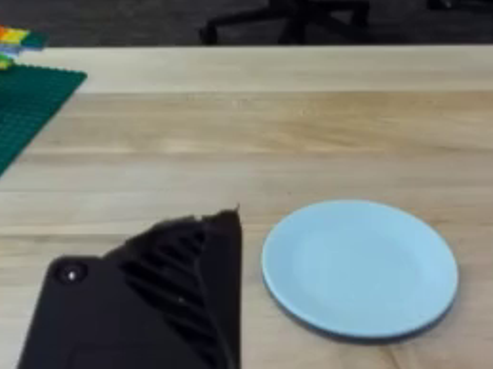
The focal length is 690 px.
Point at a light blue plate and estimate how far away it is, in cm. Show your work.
Pixel: (358, 263)
Endpoints: (263, 270), (455, 270)
Span in the image = 455 - 263 = 192 px
Real span ≈ 11.3 cm
Distance from the camera = focal length · real span / span in the image = 690 · 11.3 / 192 = 40.6 cm
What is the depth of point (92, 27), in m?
2.796
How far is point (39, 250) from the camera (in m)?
0.434
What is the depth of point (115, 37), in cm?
273.2
